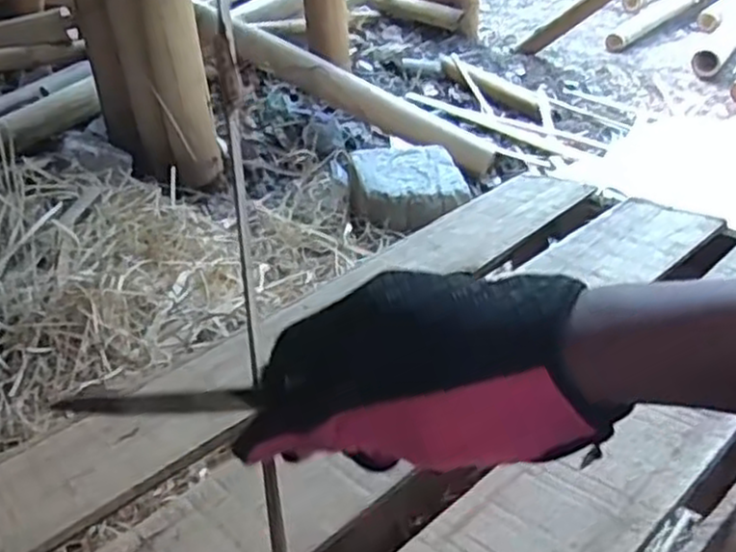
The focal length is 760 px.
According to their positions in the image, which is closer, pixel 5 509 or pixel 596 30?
pixel 5 509

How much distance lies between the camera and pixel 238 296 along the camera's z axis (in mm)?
1101

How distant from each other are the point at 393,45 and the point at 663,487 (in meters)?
1.721

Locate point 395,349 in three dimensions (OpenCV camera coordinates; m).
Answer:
(0.010, 0.026, 0.277)

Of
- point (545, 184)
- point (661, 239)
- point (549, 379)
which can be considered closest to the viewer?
point (549, 379)

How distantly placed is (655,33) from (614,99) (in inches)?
24.06

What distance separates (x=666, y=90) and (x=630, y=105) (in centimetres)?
20.3

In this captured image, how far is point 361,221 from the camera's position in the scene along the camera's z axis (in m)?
1.327

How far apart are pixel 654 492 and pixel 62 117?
4.508ft

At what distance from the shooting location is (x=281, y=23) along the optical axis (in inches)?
70.17

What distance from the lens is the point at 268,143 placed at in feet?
5.200

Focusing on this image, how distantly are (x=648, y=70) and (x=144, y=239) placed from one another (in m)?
1.424

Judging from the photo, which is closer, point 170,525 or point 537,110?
point 170,525

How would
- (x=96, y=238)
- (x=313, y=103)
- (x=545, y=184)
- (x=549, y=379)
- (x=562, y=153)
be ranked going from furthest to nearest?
1. (x=313, y=103)
2. (x=562, y=153)
3. (x=96, y=238)
4. (x=545, y=184)
5. (x=549, y=379)

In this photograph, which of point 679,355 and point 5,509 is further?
point 5,509

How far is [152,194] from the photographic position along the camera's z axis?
127.2 centimetres

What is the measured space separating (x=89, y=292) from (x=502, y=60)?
1.295m

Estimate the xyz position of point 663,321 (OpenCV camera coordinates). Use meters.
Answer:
(0.108, 0.016, 0.277)

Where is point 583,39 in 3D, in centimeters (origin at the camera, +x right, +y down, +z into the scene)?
(62.3, -68.3, 216.7)

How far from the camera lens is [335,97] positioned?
1.580 m

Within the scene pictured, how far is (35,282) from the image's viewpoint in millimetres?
1045

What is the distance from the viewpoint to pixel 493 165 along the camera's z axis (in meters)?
1.546

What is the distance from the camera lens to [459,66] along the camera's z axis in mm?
1814
